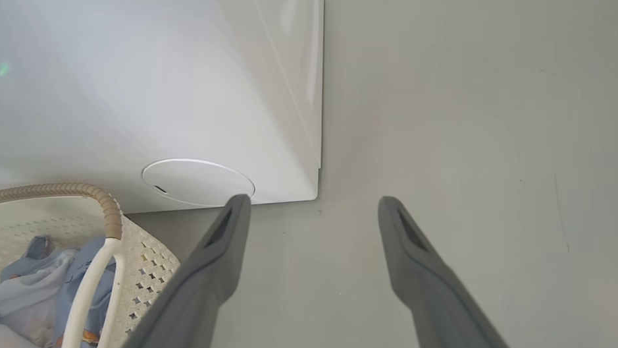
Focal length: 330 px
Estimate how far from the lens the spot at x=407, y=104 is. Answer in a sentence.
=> Seen from the camera, the spot at x=407, y=104 lies at a depth of 39.4 cm.
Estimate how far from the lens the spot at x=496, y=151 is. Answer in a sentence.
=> Seen from the camera, the spot at x=496, y=151 lies at a depth of 33.8 cm.
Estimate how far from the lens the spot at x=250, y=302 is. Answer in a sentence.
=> Seen from the camera, the spot at x=250, y=302 lies at a depth of 32.9 cm.
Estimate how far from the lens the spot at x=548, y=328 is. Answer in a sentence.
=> Seen from the camera, the spot at x=548, y=328 lies at a depth of 26.1 cm.
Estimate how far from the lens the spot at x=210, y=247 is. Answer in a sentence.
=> Seen from the camera, the spot at x=210, y=247 lies at a depth of 8.4 cm.
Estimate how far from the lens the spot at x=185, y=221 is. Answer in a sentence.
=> Seen from the camera, the spot at x=185, y=221 lies at a depth of 38.6 cm.
